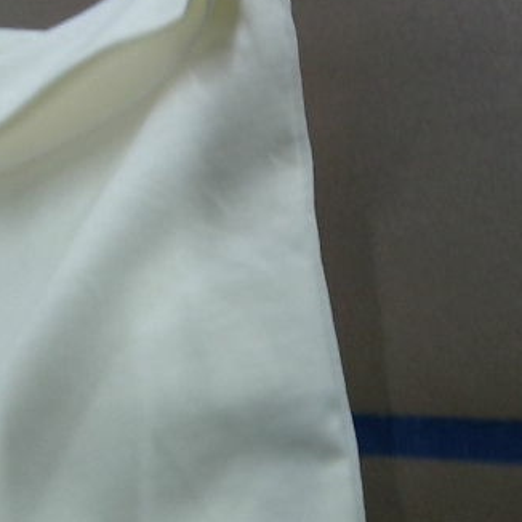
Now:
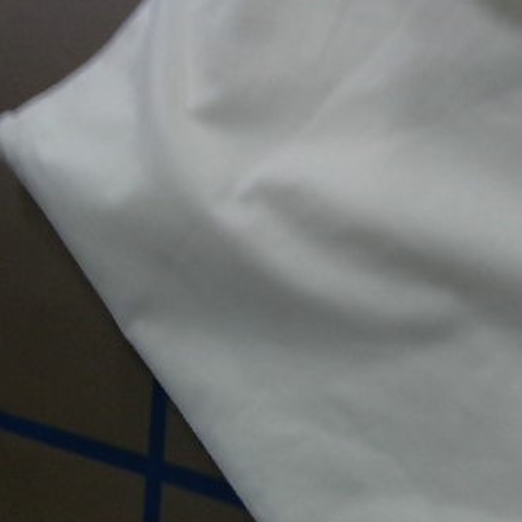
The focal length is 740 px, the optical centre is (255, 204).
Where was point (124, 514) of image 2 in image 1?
out of view
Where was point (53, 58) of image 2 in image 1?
out of view
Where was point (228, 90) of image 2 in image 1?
out of view
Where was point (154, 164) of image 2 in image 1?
out of view
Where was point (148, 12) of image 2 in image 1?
out of view
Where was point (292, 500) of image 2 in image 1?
out of view
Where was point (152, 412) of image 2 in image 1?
out of view
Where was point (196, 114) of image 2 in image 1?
out of view
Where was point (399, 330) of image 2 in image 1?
out of view
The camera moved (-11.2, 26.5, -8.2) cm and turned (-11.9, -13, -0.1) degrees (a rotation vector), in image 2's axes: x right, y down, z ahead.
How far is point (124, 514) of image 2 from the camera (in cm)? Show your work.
Same point in image 1: out of view, so can't triangulate
Depth by eye ≈ 37.9 cm
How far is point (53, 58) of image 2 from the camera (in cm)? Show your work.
Same point in image 1: out of view, so can't triangulate
Depth by eye ≈ 42.9 cm
